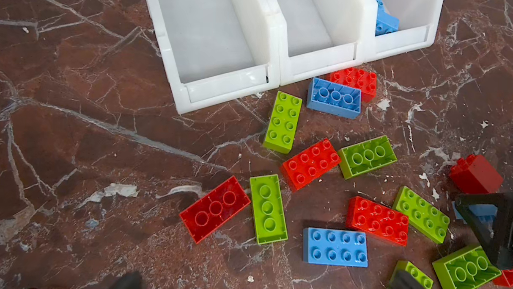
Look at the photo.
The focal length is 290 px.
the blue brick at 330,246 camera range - 11.5 inches.
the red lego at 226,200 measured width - 1.2 inches.
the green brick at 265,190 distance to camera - 12.2 inches.
